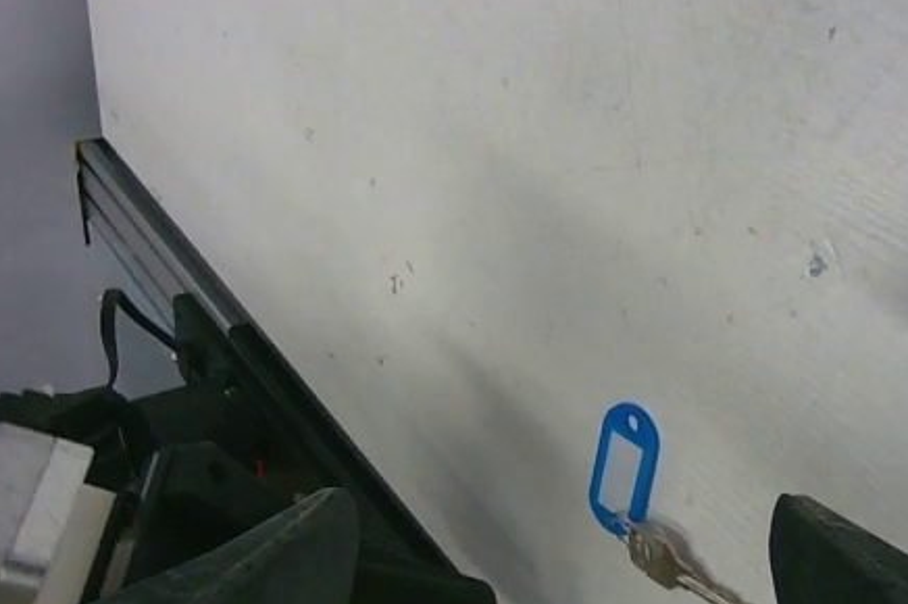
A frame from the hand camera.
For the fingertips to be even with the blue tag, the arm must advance 8.6 centimetres.
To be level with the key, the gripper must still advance 5.7 centimetres.
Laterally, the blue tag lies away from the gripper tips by 1.9 centimetres right.
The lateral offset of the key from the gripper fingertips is 2.8 centimetres right.
